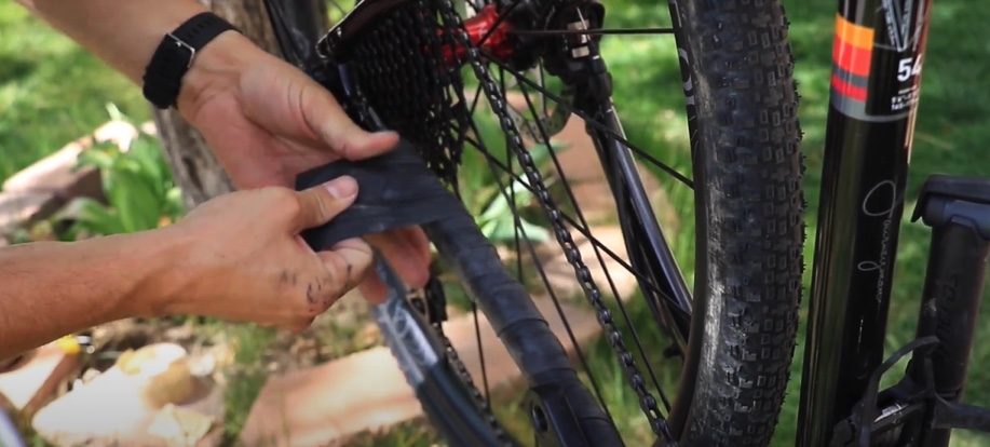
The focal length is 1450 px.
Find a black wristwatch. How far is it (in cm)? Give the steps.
Pixel: (178, 57)
Endpoints: (147, 98), (213, 13)
Span in the image = sqrt((213 - 147)**2 + (98 - 13)**2) = 108 px
Real span ~ 6.2 cm
Depth = focal length * real span / span in the image = 1450 * 6.2 / 108 = 83.2 cm
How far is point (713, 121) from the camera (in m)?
0.600
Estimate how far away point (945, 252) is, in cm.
62.4
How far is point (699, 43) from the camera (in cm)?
59.4
